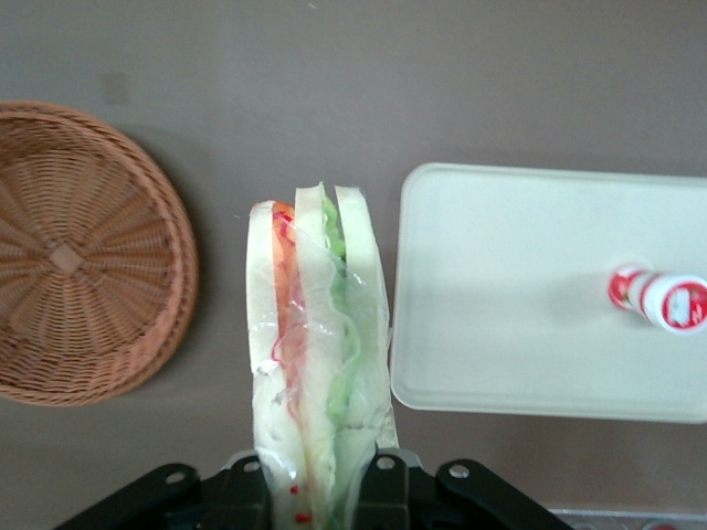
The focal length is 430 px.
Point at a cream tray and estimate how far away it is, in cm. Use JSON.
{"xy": [519, 288], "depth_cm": 45.7}
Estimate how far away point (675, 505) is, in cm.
49.8
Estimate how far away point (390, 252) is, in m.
0.456
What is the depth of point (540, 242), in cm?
44.9
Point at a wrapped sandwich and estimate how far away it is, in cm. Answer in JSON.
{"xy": [318, 363], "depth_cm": 12.3}
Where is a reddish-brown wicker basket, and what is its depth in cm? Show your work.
Position in the image: (82, 254)
Endpoints: (99, 120), (99, 400)
Size in the image = 400 - 120 = 280 px
Actual size ≈ 26.9 cm
Depth = focal length × actual size / size in the image = 430 × 26.9 / 280 = 41.3 cm
